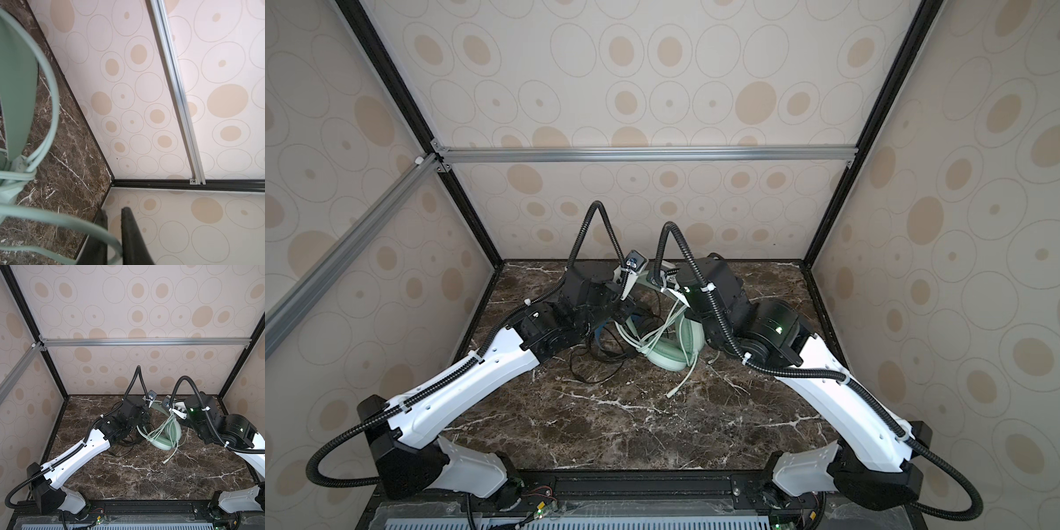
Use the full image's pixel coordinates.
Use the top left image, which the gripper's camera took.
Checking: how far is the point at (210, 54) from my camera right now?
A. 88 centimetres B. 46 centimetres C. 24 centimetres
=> B. 46 centimetres
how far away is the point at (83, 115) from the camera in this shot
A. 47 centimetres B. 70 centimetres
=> B. 70 centimetres
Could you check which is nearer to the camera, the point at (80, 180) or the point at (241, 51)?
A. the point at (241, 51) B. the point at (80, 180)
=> A. the point at (241, 51)
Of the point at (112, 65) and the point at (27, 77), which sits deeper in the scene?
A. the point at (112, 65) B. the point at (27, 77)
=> A. the point at (112, 65)
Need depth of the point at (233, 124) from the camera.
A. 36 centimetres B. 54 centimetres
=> B. 54 centimetres
